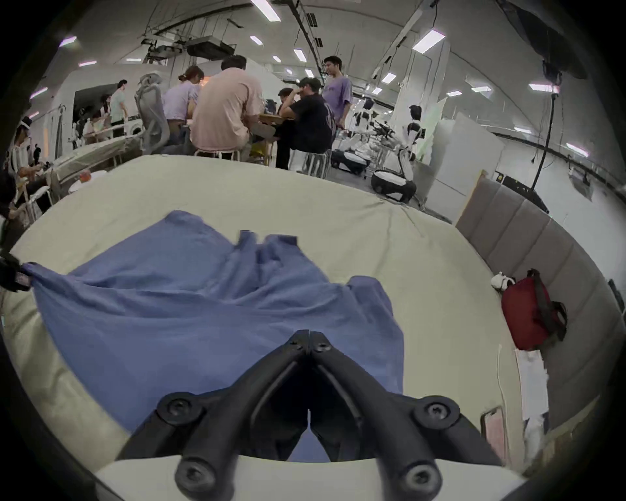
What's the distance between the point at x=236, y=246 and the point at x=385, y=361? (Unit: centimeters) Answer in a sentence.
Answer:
The actual distance between the point at x=236, y=246 and the point at x=385, y=361 is close to 30.3cm.
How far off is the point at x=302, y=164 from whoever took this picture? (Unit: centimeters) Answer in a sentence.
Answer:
The point at x=302, y=164 has a depth from the camera of 216.2cm.
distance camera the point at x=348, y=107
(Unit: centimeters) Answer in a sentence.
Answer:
The camera sees the point at x=348, y=107 at a depth of 165.7cm.
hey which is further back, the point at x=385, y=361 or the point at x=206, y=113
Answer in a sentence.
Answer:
Of the two, the point at x=385, y=361 and the point at x=206, y=113, the farther is the point at x=206, y=113.
